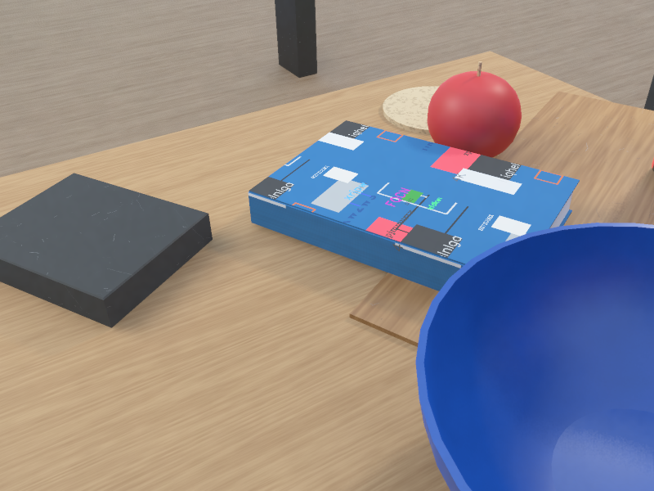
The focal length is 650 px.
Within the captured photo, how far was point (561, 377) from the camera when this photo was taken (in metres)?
0.30

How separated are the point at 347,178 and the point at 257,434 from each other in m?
0.19

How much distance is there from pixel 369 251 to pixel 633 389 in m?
0.16

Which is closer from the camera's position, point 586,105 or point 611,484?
point 611,484

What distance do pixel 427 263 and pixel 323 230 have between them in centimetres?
6.9

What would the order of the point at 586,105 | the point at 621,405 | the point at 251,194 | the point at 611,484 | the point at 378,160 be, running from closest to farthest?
the point at 611,484, the point at 621,405, the point at 251,194, the point at 378,160, the point at 586,105

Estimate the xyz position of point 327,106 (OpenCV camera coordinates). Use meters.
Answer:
(0.000, -0.124, 0.577)

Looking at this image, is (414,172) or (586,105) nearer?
(414,172)

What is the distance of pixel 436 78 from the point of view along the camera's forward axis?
0.62m

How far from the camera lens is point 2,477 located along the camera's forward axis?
0.28 m

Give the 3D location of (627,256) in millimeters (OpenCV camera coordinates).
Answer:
(142, 5, 305)

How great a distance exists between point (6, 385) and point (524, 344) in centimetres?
25.2

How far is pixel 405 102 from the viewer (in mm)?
571

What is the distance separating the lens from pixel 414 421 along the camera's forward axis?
0.30 m

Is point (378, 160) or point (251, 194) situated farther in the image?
point (378, 160)

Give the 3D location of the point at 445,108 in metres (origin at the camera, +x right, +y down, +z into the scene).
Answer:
(0.083, -0.096, 0.453)

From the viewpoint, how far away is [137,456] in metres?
0.28

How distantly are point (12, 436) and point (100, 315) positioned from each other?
7.6 cm

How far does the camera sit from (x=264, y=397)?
1.014 ft

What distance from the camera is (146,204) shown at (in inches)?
16.18

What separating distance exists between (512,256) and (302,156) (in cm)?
19.5

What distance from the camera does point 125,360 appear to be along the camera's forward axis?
0.33m

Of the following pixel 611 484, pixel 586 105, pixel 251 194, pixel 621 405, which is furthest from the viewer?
pixel 586 105
